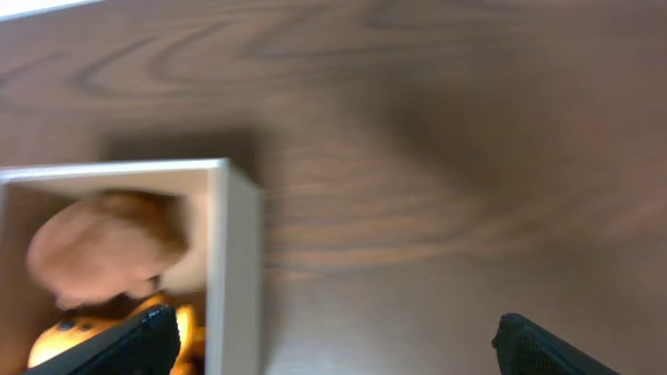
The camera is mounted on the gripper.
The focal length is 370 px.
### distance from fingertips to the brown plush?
approx. 265 millimetres

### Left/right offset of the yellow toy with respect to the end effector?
left: 207 millimetres

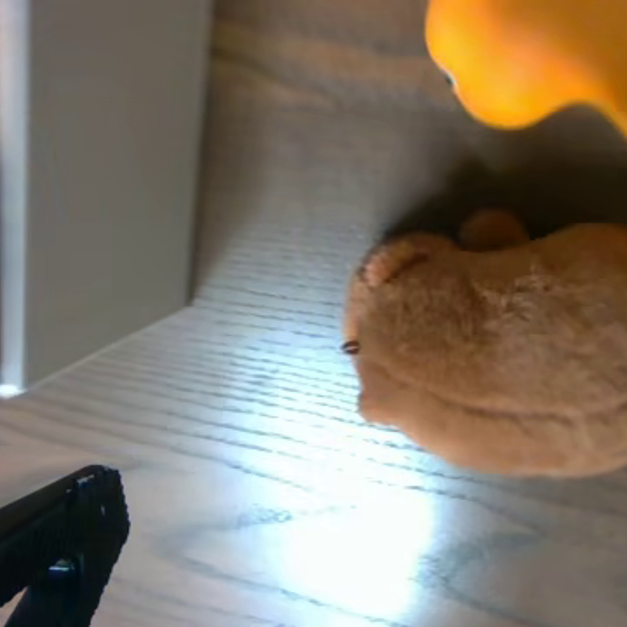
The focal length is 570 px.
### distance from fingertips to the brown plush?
approx. 80 millimetres

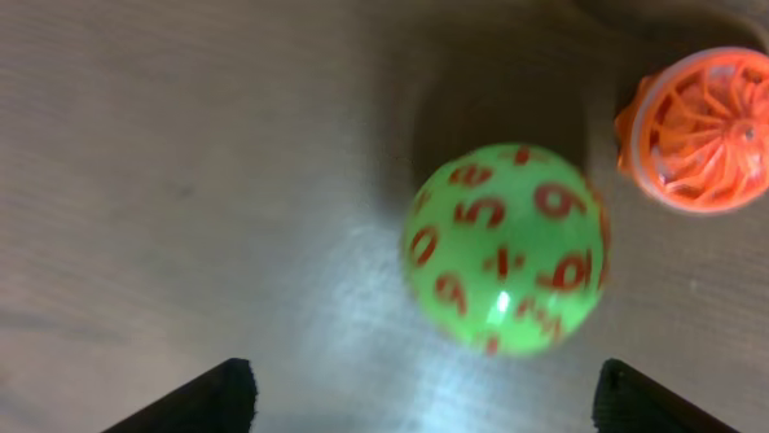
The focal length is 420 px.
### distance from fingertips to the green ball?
approx. 43 millimetres

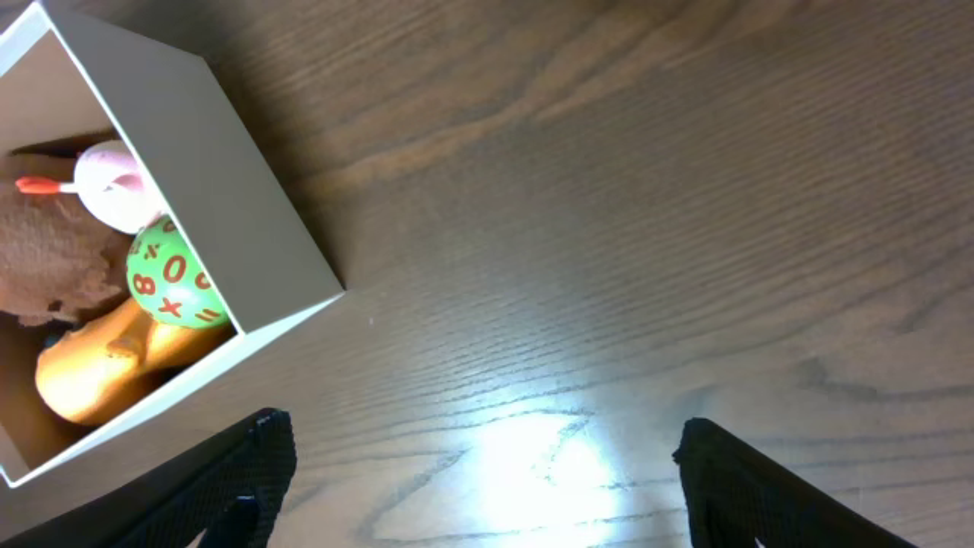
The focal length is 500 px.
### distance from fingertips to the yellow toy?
approx. 306 millimetres

